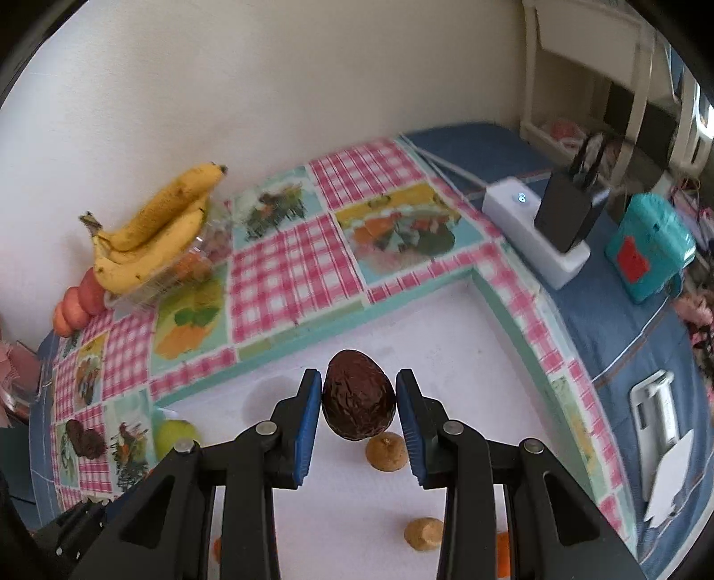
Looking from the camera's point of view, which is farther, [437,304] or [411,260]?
[411,260]

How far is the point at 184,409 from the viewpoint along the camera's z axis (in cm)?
19.9

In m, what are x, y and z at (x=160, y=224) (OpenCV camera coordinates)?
(-0.222, -0.093, 0.243)

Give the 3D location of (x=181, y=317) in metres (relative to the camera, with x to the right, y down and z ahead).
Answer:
(-0.189, 0.012, 0.254)

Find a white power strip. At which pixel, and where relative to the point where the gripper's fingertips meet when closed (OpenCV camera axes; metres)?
(531, 232), offset (0.150, -0.100, 0.065)

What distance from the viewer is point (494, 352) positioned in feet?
0.577

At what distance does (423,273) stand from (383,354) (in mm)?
73

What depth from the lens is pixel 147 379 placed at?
22.5 cm

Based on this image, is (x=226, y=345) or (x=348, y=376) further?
(x=226, y=345)

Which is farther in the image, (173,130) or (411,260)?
(173,130)

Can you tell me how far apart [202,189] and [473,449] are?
305mm

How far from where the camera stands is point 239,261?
0.279m

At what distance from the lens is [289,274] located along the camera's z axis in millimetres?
246

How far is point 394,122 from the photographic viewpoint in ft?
1.093

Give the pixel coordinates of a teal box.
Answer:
(647, 250)

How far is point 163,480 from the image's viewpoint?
0.159 feet

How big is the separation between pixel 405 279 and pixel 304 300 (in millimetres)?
85

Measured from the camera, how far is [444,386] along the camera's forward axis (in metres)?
0.174

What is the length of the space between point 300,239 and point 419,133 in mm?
253
